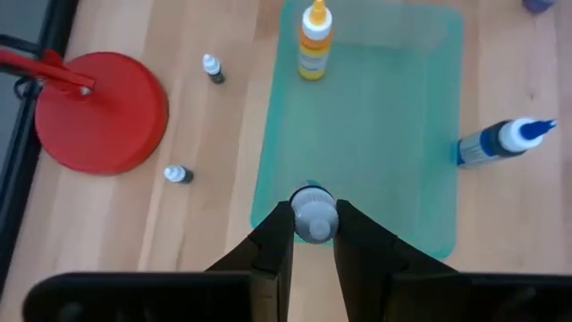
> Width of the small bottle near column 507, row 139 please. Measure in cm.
roughly 3.3 cm
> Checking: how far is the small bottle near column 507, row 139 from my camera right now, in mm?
roughly 254 mm
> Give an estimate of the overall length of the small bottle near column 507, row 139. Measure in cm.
roughly 9.2 cm
